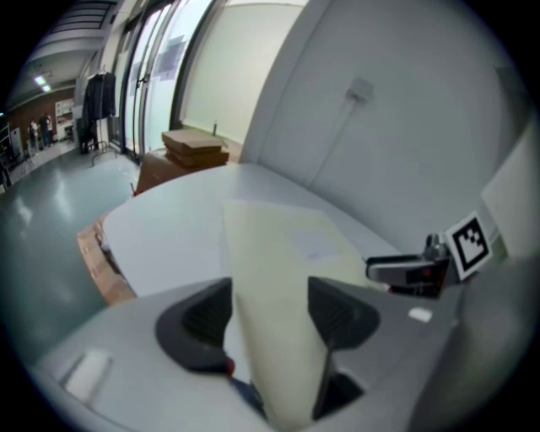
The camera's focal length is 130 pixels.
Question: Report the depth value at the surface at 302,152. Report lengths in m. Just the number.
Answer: 0.53

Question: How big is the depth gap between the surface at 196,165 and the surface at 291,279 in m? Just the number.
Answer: 0.31

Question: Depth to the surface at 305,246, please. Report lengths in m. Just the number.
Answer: 0.19

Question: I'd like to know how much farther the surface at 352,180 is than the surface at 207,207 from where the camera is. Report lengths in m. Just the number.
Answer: 0.25

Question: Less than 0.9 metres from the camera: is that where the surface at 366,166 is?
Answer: Yes.

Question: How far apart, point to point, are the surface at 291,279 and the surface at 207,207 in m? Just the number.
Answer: 0.22

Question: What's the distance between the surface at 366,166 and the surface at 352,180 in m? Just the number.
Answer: 0.09

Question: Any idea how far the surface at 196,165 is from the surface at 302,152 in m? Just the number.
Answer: 0.45

